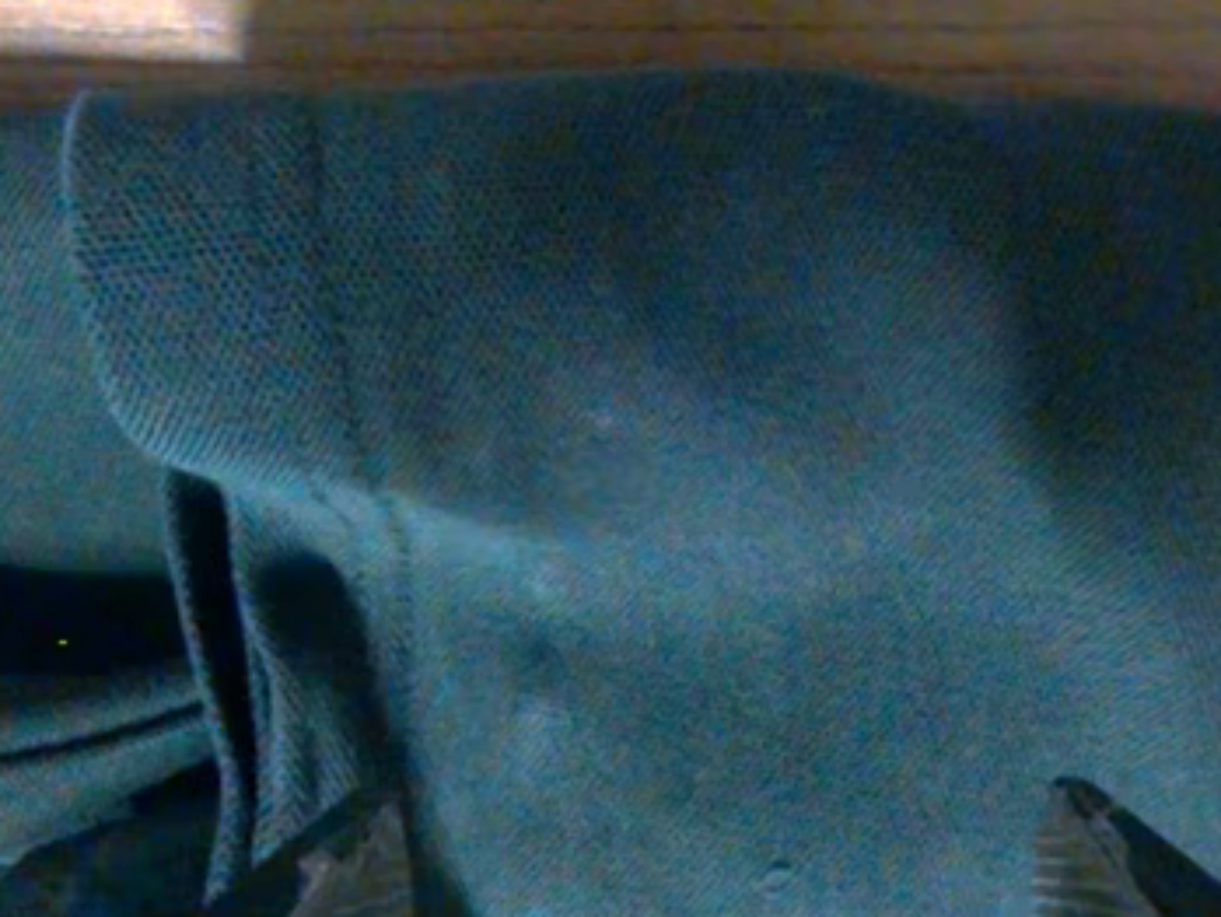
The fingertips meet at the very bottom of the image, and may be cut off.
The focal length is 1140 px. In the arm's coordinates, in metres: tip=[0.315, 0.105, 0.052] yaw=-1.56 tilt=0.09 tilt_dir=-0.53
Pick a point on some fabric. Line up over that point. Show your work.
Fabric: at (788, 435)
Going straight down, the gripper lands at: (698, 643)
Offset right in the image ~ 0.009 m
Offset up in the image ~ 0.028 m
Image right, in the arm's axes = (cos(yaw), sin(yaw)) = (cos(-1.56), sin(-1.56)) = (0.011, -1.000)
Image up, in the arm's axes = (-sin(yaw), cos(yaw)) = (1.000, 0.011)
Move = offset right * image right + offset up * image up = 0.009 * (0.011, -1.000) + 0.028 * (1.000, 0.011) = (0.028, -0.009) m
New position = tip + move = (0.315, 0.105) + (0.028, -0.009) = (0.343, 0.096) m
Distance to move = sqrt(0.028**2 + (-0.009)**2) = 0.029 m
Lined up before moving (within 0.02 m)? 0.029 >= 0.02, so no
